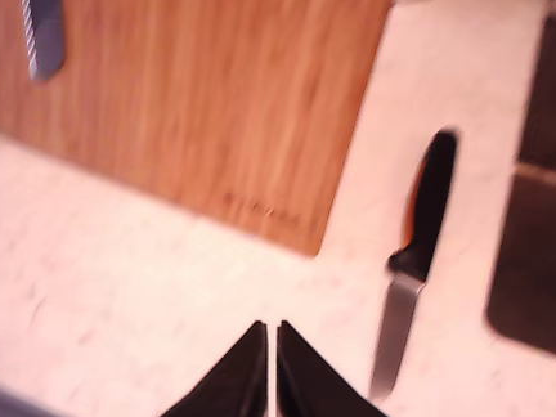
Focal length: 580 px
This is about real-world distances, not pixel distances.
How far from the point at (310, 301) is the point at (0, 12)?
256 mm.
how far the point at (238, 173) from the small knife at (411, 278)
119 mm.
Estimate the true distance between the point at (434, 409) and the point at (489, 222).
138 mm.
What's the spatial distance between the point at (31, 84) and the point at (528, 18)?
432 mm.
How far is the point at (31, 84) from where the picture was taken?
371 mm.
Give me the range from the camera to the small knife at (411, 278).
345 mm.
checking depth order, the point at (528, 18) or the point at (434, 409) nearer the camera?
The point at (434, 409).
